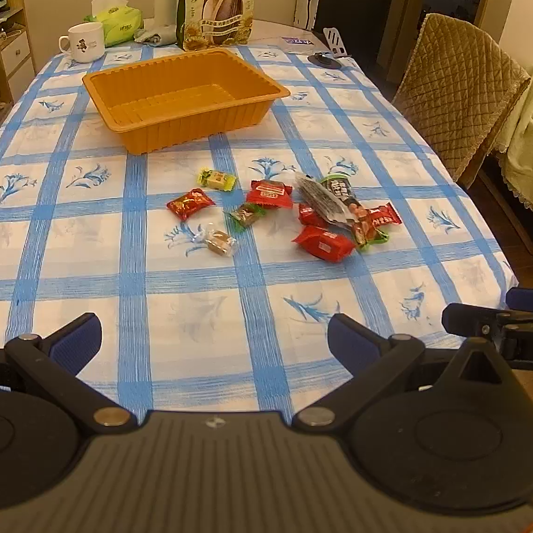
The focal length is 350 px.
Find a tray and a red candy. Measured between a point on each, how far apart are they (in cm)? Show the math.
Tray: at (167, 101), depth ≈ 57.7 cm
Red candy: at (323, 244), depth ≈ 35.5 cm
Offset in the image plane ≈ 31.1 cm
Depth offset = 57.7 - 35.5 = 22.2 cm
Straight-line distance = √(offset in the image plane² + depth offset²) = √(31.1² + 22.2²) = 38.2 cm
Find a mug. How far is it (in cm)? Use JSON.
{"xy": [84, 40], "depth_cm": 66.0}
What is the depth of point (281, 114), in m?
0.571
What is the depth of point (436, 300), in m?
0.336
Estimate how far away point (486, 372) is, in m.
0.065
